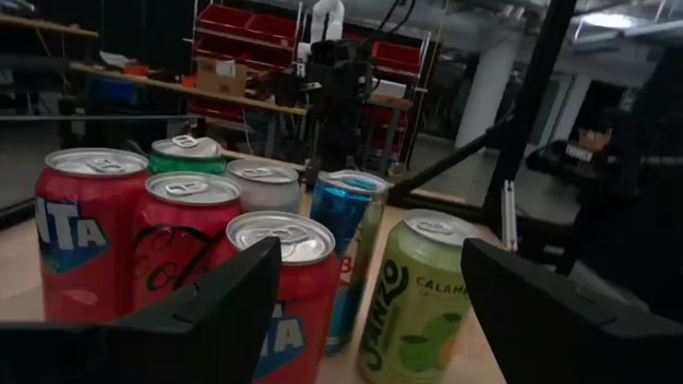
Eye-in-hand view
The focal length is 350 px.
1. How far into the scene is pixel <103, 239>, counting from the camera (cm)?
About 22.7 cm
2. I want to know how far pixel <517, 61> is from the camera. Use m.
About 5.179 m
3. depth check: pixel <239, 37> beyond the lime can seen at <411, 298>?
Yes
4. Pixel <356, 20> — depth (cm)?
About 497.7 cm
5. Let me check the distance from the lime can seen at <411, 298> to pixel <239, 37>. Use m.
About 4.723 m
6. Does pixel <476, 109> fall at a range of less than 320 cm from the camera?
No
